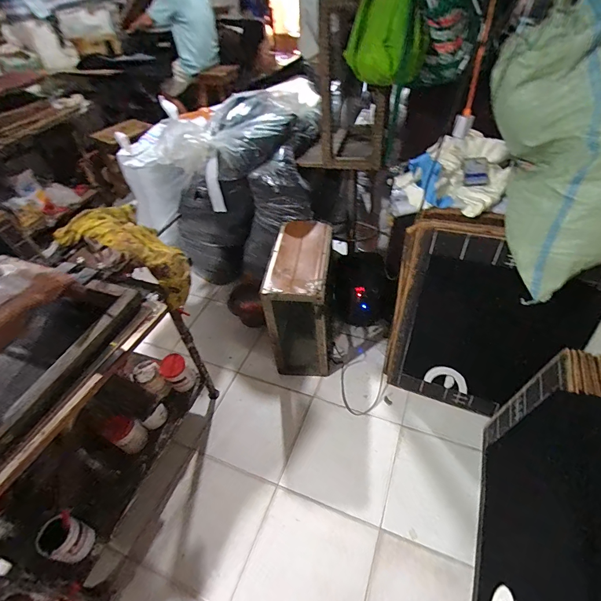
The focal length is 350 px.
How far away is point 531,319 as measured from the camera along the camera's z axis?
130.0 centimetres

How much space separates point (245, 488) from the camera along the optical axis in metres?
1.375

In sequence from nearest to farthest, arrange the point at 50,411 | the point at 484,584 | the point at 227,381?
the point at 50,411 < the point at 484,584 < the point at 227,381

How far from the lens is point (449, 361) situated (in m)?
1.492

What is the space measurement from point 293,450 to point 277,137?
4.478 ft

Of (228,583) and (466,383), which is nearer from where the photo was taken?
(228,583)

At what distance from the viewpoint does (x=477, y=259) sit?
1.240 meters

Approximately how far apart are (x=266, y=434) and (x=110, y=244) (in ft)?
3.365

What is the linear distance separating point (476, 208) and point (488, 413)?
856 millimetres

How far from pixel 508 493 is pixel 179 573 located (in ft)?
3.680

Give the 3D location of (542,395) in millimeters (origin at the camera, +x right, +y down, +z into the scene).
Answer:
(754, 294, 1088)

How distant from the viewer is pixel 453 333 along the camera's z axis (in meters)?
1.441

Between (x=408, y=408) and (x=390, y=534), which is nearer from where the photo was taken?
(x=390, y=534)

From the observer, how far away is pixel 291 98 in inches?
74.00

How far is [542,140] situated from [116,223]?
52.94 inches

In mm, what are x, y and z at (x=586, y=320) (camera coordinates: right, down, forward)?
(968, 68, 1185)

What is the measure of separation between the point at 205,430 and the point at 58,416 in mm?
838

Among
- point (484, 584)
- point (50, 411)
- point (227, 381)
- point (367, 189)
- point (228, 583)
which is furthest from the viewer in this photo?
point (367, 189)

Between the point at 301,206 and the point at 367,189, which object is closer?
the point at 301,206

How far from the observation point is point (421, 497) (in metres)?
1.316

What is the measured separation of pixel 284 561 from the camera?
1204 mm

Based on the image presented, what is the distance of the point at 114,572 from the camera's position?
4.091 feet

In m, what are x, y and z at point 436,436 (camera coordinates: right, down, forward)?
(0.565, 0.565, 1.450)
